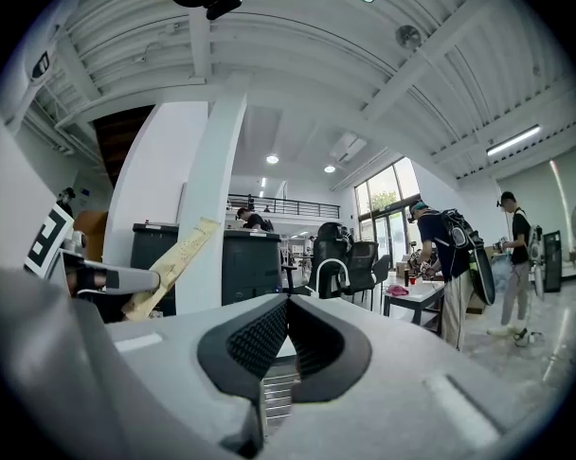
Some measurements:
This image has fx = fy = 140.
Operator: Estimate the distance between the camera and pixel (305, 152).
(a) 16.67 m
(b) 5.47 m
(c) 7.93 m
(d) 11.50 m
Robot: b
Operator: is pixel (316, 144) nearer to camera compared to pixel (419, 286)
(a) No
(b) Yes
Robot: a
Operator: Report the point-to-point distance between pixel (255, 195) and pixel (416, 190).
(a) 4.07 m
(b) 10.01 m
(c) 6.38 m
Robot: c
Operator: Check: pixel (416, 190) nearer than 2 m to camera?
(a) Yes
(b) No
Robot: b
